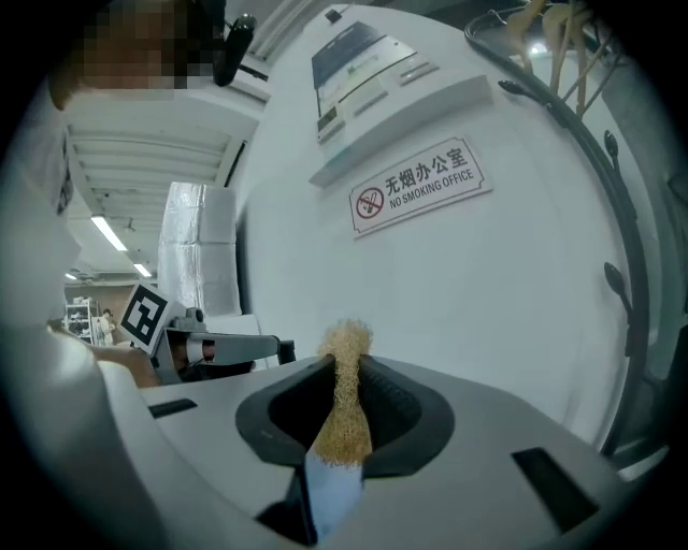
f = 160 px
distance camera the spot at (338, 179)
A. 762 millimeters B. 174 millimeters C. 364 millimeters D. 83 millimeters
C.
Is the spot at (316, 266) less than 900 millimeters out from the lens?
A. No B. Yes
B.
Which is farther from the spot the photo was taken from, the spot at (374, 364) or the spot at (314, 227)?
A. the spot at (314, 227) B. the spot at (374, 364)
A.
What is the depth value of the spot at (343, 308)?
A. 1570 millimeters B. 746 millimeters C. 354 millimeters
C.
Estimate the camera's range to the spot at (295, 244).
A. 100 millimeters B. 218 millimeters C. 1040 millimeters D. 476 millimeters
D.
